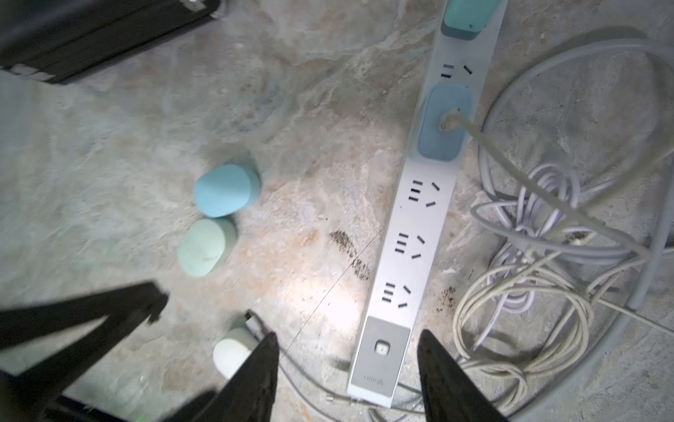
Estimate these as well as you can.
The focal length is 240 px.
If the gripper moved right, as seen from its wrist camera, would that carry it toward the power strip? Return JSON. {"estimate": "yes"}
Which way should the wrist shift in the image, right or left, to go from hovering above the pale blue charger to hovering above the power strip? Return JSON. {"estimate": "right"}
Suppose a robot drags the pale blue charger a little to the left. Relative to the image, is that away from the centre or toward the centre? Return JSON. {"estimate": "away from the centre"}
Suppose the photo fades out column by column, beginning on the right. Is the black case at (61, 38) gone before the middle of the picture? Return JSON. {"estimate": "no"}
